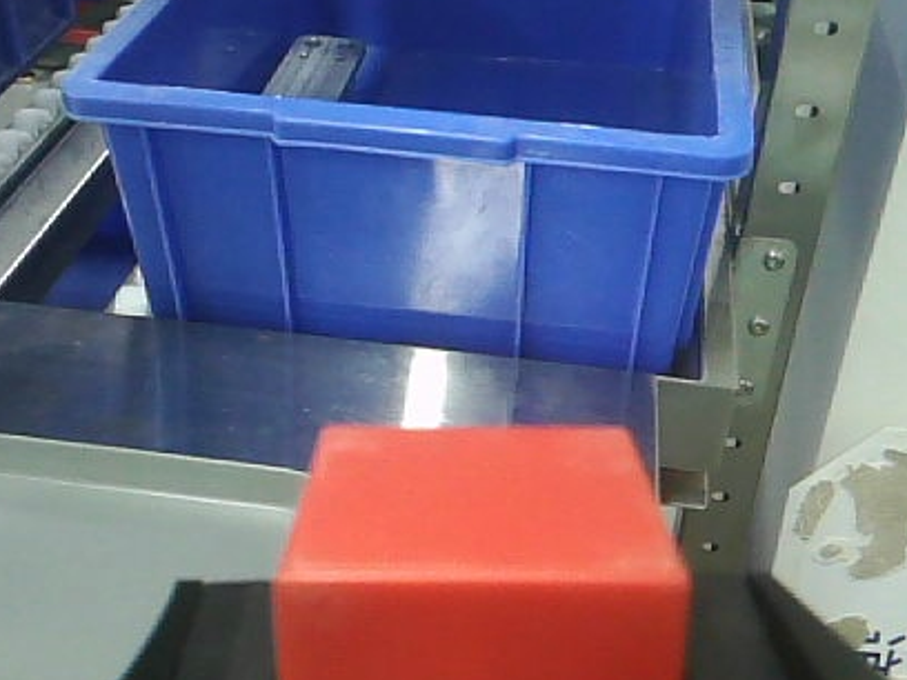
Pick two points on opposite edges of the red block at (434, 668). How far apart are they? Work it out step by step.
Actual size ~ 3.2 cm
Endpoints: (278, 668), (685, 668)
Size in pixels = 685 - 278 = 407 px
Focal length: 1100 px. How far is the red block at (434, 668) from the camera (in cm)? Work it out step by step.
Depth = focal length * actual size / size in pixels = 1100 * 3.2 / 407 = 8.6 cm
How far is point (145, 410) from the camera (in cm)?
55.9
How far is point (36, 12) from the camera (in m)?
0.91
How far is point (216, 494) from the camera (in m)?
0.49
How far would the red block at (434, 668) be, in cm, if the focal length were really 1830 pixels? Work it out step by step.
Depth = focal length * actual size / size in pixels = 1830 * 3.2 / 407 = 14.4 cm
